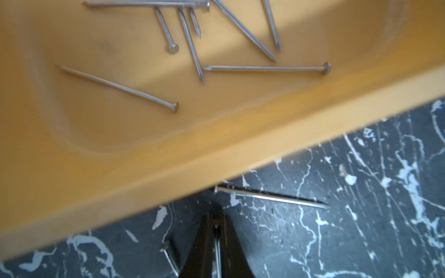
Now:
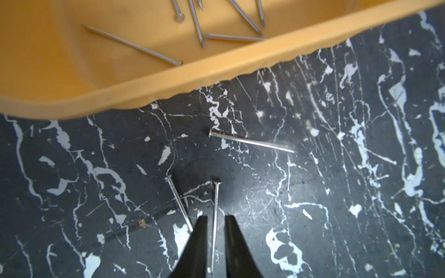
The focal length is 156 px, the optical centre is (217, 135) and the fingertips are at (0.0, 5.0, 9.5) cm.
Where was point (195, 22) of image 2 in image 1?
[192, 52]
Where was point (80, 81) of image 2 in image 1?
[51, 137]
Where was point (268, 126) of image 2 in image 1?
[290, 174]
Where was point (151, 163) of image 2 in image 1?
[144, 227]
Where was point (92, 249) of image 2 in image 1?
out of view
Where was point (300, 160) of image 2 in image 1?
[334, 217]
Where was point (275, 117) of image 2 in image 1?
[298, 163]
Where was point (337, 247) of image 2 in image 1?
out of view
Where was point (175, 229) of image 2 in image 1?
out of view
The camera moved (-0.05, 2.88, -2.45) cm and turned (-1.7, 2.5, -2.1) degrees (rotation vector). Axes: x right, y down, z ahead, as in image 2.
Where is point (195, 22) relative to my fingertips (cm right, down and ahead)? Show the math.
Match in image 1: (192, 52)
Lens distortion: small
With the camera's turn undone = (192, 52) rotated by (1.7, -2.5, 2.1) degrees = (188, 44)
Disparity in y = 44 - 22 = 22 px
Pixels from centre = 44 - 135 = -91 px
Depth = (focal length · move down - pixels from centre · move ahead) / disparity = (156 · 2.88 - (-91) · (-2.45)) / 22 = (449.28 - 222.95) / 22 = 226.33 / 22 = 10.3 cm
Right of the camera ≈ -1.4 cm
Down from the camera ≈ -7.1 cm
Offset = (right, down, depth) - fingertips = (-1.4, -7.1, 10.3) - (0.0, 5.0, 9.5) = (-1.4, -12.1, 0.8) cm
Is that point where the fingertips would close? no
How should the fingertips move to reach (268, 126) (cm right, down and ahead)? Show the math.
Match in image 1: (290, 174)
Lens distortion: small
With the camera's turn undone = (290, 174) rotated by (1.7, -2.5, 2.1) degrees = (280, 171)
Disparity in y = 171 - 126 = 45 px
Pixels from centre = 171 - 135 = 36 px
Depth = (focal length · move down - pixels from centre · move ahead) / disparity = (156 · 2.88 - 36 · (-2.45)) / 45 = (449.28 - (-88.2)) / 45 = 537.48 / 45 = 11.9 cm
Right of the camera = (x - centre x) · depth / focal length = (268 - 217) · 11.9 / 156 = 3.9 cm
Down from the camera = (y - centre y) · depth / focal length = (126 - 135) · 11.9 / 156 = -0.7 cm
Offset = (right, down, depth) - fingertips = (3.9, -0.7, 11.9) - (0.0, 5.0, 9.5) = (3.9, -5.7, 2.4) cm
Is that point where the fingertips would close? no
